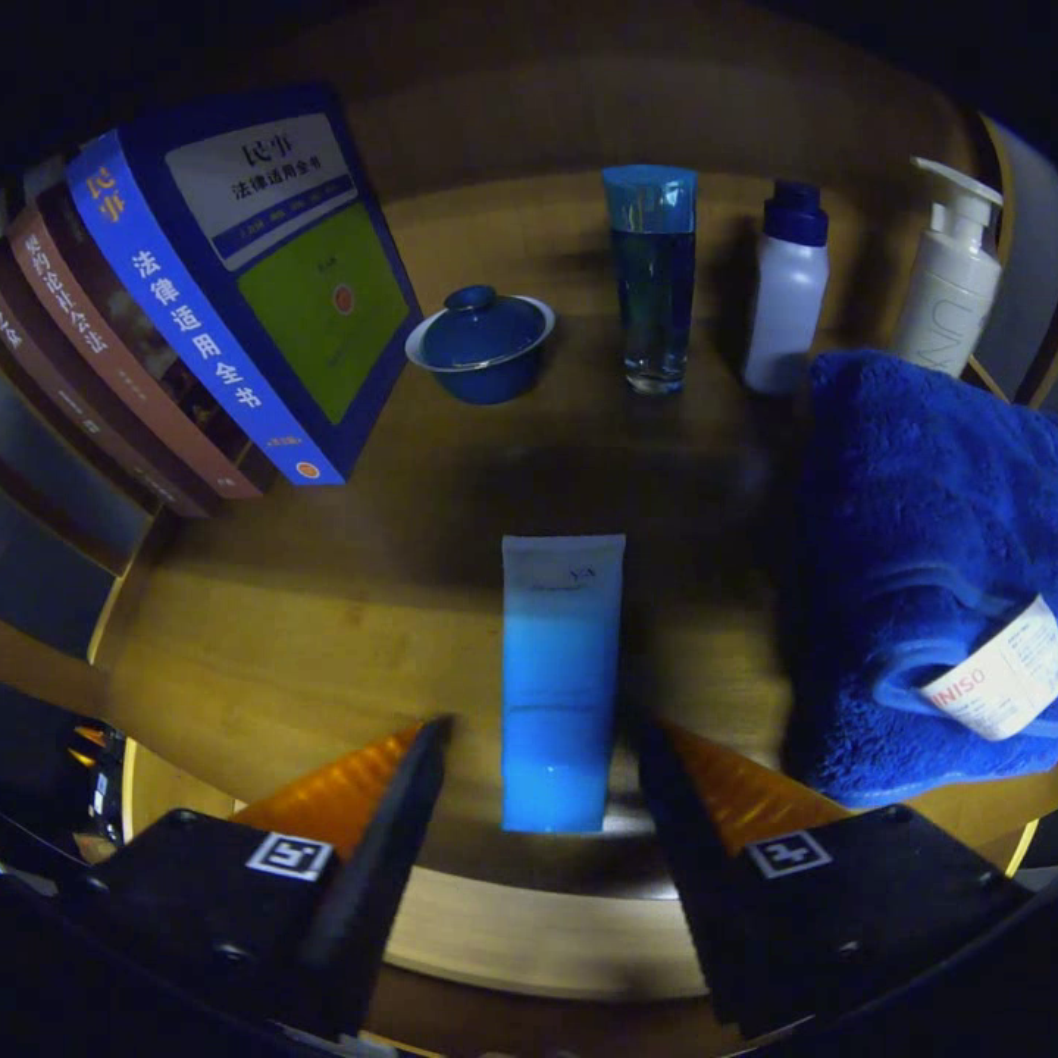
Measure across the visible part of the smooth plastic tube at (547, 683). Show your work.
True size ~ 3.4 cm
Edges: (501, 683), (615, 685)
Size in the image = sqrt((615 - 501)**2 + (685 - 683)**2) = 114 px
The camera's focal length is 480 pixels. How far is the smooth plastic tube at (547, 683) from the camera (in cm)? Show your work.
Depth = focal length * true size / size in the image = 480 * 3.4 / 114 = 14.3 cm
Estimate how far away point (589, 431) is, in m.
0.23
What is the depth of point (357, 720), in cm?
16.4
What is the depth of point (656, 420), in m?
0.23
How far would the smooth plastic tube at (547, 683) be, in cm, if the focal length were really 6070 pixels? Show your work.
Depth = focal length * true size / size in the image = 6070 * 3.4 / 114 = 181.0 cm
